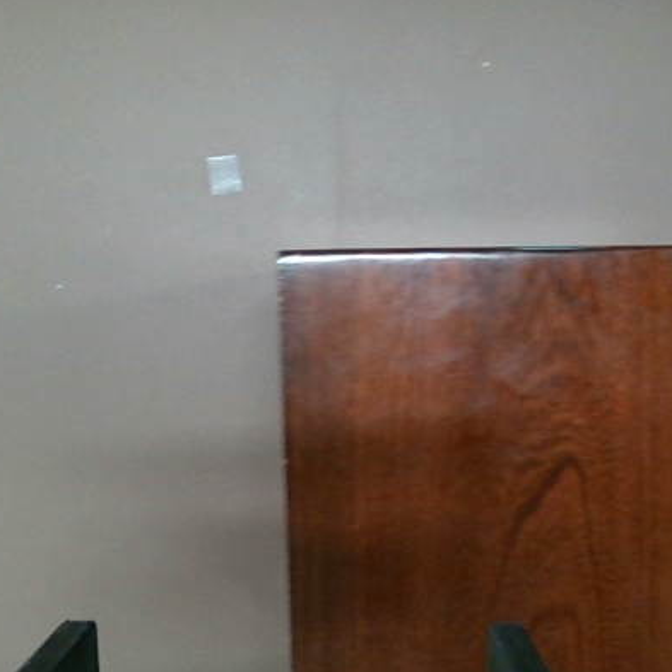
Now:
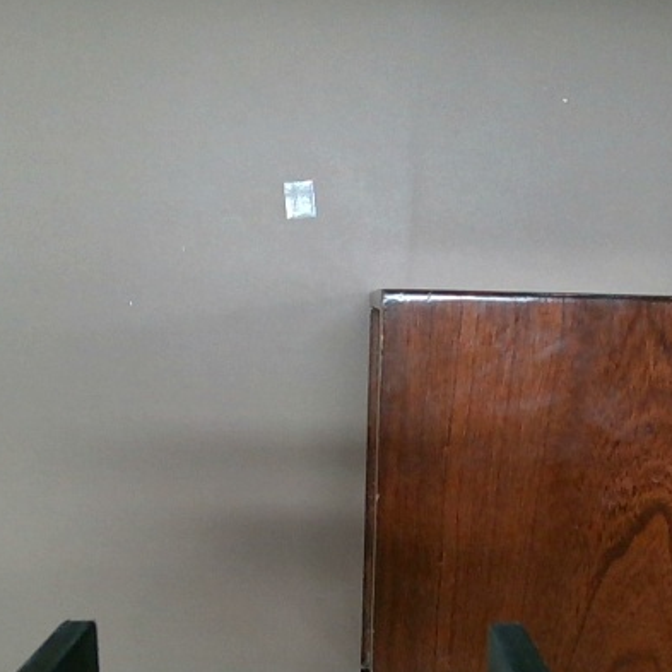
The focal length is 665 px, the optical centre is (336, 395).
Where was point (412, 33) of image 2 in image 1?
[329, 1]
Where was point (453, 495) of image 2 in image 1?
[361, 456]
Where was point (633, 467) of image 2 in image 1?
[541, 421]
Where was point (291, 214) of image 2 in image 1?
[216, 189]
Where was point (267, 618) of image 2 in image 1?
[213, 598]
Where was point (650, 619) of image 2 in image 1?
[567, 574]
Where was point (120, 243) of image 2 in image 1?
[44, 226]
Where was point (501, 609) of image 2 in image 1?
[417, 570]
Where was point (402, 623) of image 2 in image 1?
[318, 588]
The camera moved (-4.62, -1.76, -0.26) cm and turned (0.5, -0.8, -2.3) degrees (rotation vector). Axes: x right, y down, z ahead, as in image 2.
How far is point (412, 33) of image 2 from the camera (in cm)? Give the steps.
Match in image 1: (329, 1)
Lens distortion: small
Corrected for the turn = (329, 1) rotated by (-0.5, 0.8, 2.3) degrees = (354, 9)
Disparity in x = 354 - 412 = -58 px
Pixels from centre = 354 - 336 = 18 px
Depth = (focal length · move right - pixels from centre · move ahead) / disparity = (665 · (-4.62) - 18 · (-0.26)) / (-58) = (-3072.3 - (-4.68)) / (-58) = -3067.62 / (-58) = 52.9 cm
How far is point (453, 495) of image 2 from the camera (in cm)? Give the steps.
Match in image 1: (361, 456)
Lens distortion: small
Corrected for the turn = (361, 456) rotated by (-0.5, 0.8, 2.3) degrees = (368, 463)
Disparity in x = 368 - 453 = -85 px
Pixels from centre = 368 - 336 = 32 px
Depth = (focal length · move right - pixels from centre · move ahead) / disparity = (665 · (-4.62) - 32 · (-0.26)) / (-85) = (-3072.3 - (-8.32)) / (-85) = -3063.98 / (-85) = 36.0 cm
